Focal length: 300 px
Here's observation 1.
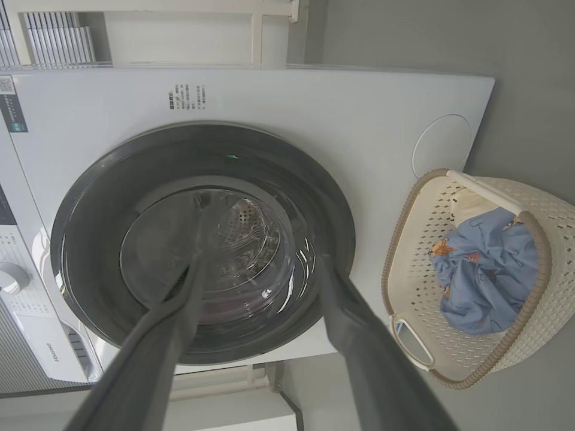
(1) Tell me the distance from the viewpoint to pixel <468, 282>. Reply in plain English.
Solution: Around 46.2 centimetres.
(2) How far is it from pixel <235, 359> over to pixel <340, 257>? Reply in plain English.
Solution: About 30.3 centimetres.
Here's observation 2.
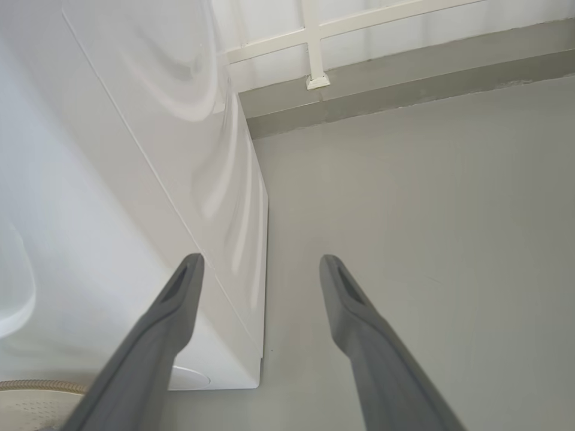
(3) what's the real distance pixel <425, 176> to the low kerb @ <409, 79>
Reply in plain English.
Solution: Estimated: 38.3 centimetres.
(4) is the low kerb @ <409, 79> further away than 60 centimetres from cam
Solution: Yep.
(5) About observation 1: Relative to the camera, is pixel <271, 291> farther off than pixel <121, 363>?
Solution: Yep.
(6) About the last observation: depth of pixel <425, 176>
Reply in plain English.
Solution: Roughly 69.7 centimetres from the viewpoint.
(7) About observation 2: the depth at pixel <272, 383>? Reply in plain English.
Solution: The depth is 41.5 centimetres.
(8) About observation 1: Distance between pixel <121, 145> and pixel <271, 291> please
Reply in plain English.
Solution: Estimated: 38.0 centimetres.
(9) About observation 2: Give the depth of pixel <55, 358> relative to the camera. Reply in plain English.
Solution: It's roughly 31.4 centimetres from the lens.
